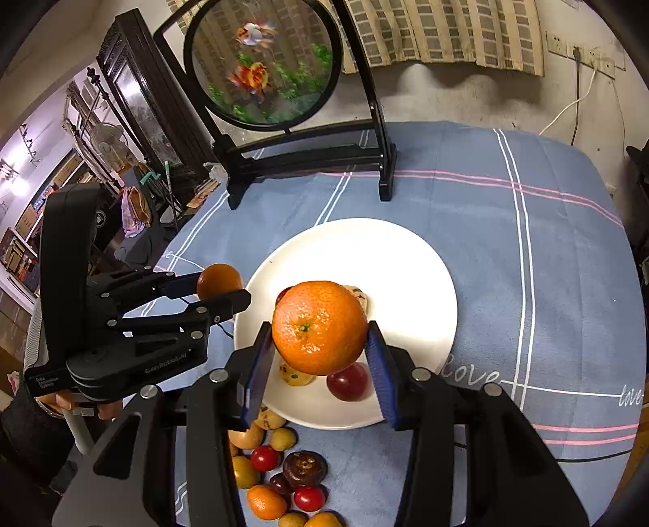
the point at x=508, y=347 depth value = 19.2 cm
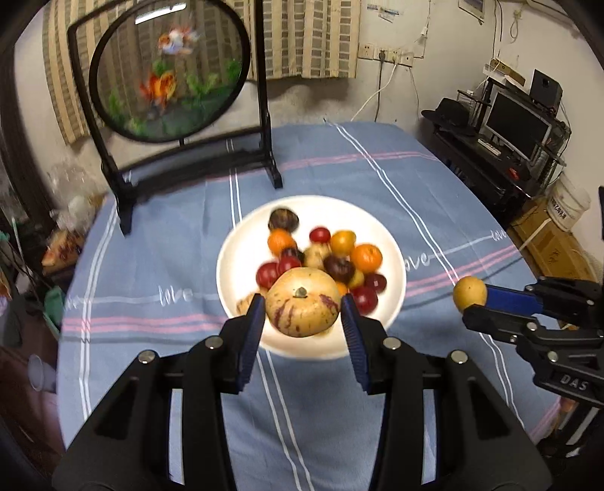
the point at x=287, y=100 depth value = 96.6 cm
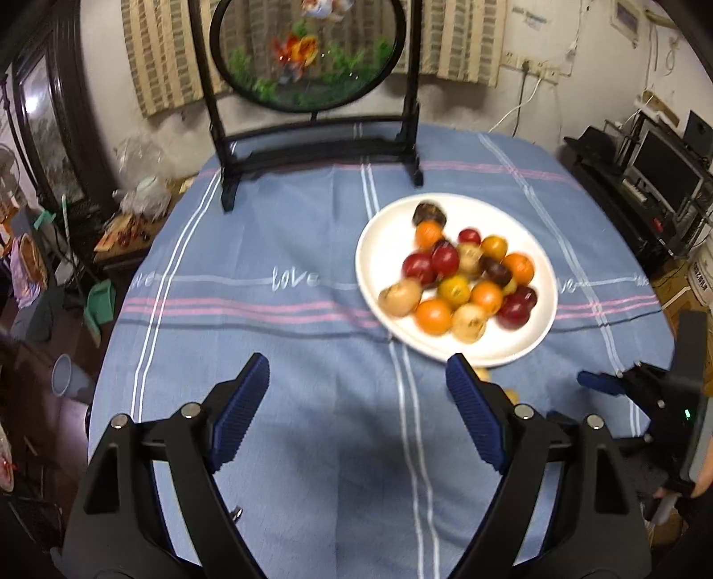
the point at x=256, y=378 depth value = 9.8 cm
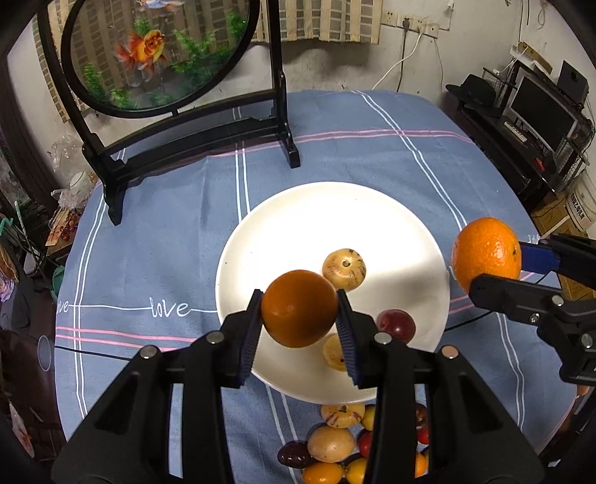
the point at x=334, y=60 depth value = 77.8 cm
